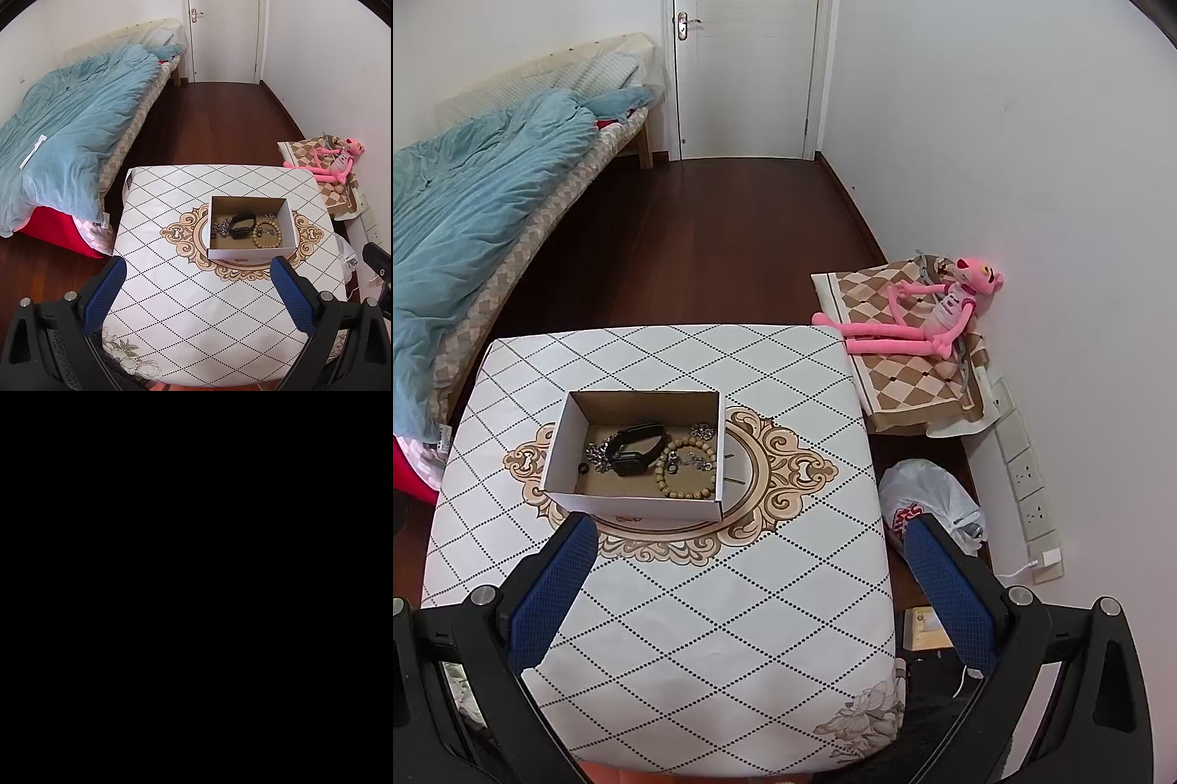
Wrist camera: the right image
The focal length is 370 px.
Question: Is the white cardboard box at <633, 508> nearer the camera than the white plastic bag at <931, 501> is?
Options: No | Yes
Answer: Yes

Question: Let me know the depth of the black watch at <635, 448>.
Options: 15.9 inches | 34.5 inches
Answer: 15.9 inches

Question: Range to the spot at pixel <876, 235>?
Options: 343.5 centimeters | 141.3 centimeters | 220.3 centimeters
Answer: 141.3 centimeters

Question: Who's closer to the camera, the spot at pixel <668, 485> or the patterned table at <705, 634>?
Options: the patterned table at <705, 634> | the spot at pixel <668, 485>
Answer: the patterned table at <705, 634>

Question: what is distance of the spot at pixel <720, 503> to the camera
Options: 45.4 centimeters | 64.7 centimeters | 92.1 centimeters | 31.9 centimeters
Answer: 31.9 centimeters

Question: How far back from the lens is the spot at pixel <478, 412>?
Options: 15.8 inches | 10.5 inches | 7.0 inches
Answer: 15.8 inches

